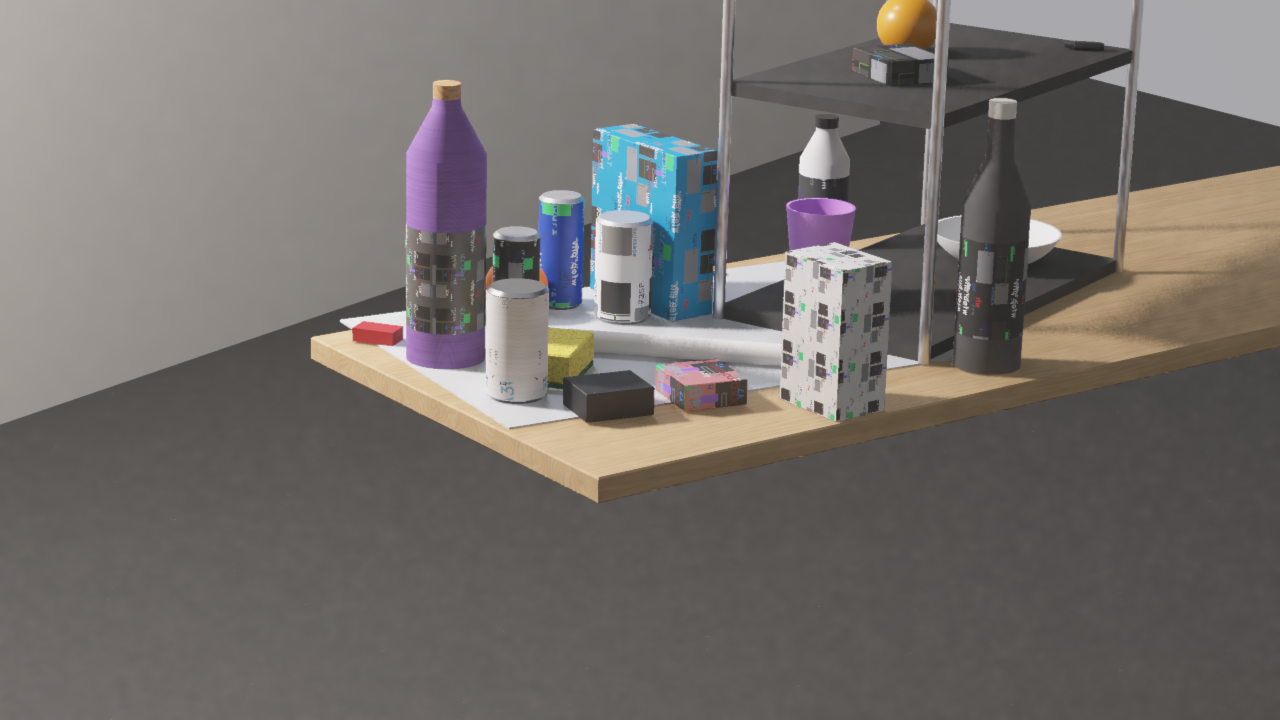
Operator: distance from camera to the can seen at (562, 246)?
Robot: 3.39 m
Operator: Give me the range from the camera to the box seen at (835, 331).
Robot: 3.03 m
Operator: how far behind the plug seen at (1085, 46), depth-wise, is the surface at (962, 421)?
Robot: 2.31 m
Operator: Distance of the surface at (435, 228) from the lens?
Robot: 3.14 m
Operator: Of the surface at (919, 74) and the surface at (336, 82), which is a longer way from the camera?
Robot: the surface at (336, 82)
